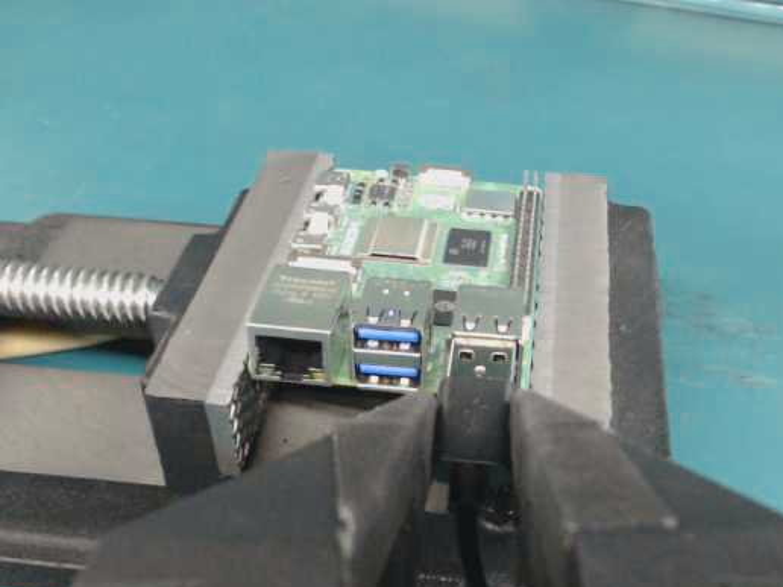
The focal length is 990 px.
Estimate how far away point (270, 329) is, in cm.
18.8
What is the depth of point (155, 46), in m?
0.470
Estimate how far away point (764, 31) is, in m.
0.515
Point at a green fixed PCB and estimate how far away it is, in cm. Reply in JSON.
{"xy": [402, 287], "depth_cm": 19.7}
